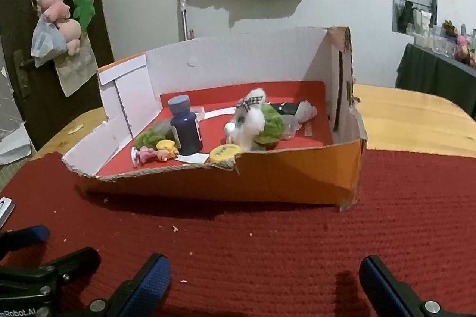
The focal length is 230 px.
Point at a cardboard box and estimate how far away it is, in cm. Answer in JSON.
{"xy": [303, 56], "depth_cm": 26.5}
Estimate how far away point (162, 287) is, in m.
0.099
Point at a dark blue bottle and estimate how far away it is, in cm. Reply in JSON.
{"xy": [185, 125], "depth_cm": 20.6}
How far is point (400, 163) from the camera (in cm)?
19.2
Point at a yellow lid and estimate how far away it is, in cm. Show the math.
Location: (224, 152)
Endpoints: (209, 156), (240, 148)
Apparent size = sqrt((240 - 209)**2 + (156 - 148)**2) = 32 px
Real size ~ 2.7 cm
Distance = focal length * real size / apparent size = 230 * 2.7 / 32 = 19.4 cm
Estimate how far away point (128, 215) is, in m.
0.174
